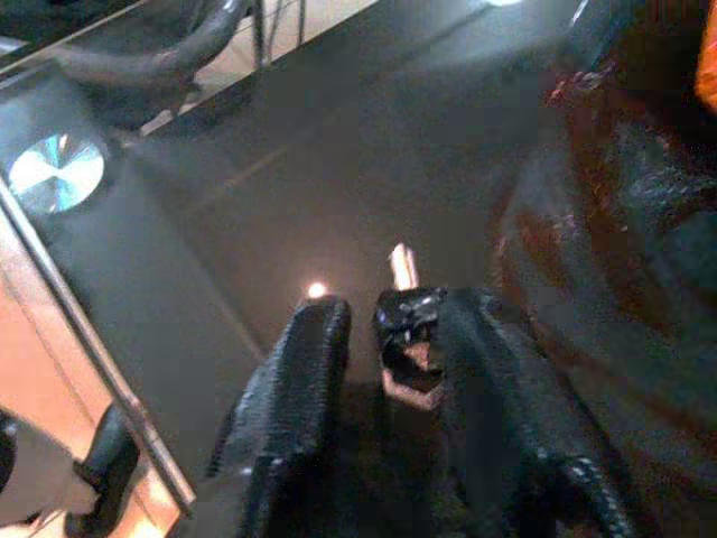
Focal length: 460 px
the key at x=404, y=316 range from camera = 10.5cm.
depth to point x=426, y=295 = 10.8cm.
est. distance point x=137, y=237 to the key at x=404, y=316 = 8.9cm.
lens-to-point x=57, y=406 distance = 68.5cm.
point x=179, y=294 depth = 13.0cm.
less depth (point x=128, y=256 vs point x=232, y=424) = Point x=232, y=424.
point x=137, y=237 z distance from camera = 14.0cm.
